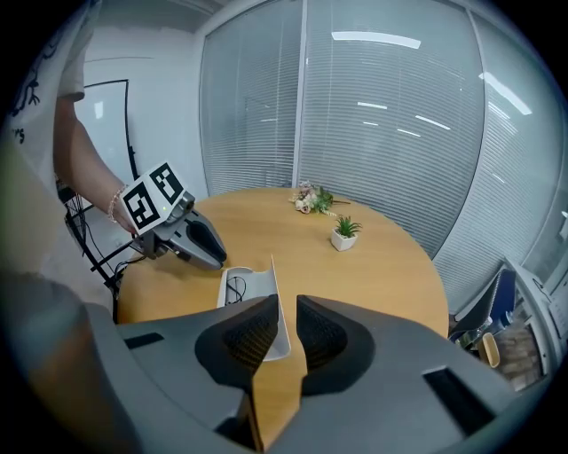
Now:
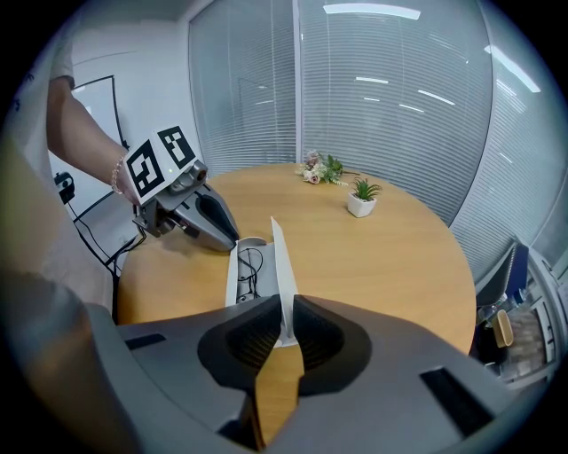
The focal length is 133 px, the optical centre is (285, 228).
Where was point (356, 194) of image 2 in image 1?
[338, 230]
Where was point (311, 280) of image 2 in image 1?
[287, 309]
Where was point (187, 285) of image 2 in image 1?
[181, 303]
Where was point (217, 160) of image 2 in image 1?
[218, 177]
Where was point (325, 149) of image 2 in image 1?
[320, 173]
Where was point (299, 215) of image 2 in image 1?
[285, 245]
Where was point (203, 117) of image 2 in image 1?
[209, 131]
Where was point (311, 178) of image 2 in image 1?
[302, 208]
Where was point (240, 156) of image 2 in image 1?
[239, 173]
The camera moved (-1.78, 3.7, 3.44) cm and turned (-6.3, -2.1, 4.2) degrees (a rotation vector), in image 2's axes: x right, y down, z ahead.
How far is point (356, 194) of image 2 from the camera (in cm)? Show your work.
In image 1: (338, 230)
Lens distortion: too large to triangulate
Depth by eye ~ 29.8 cm
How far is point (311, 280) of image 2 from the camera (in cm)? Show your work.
In image 1: (287, 309)
Lens distortion: too large to triangulate
Depth by eye ~ 18.2 cm
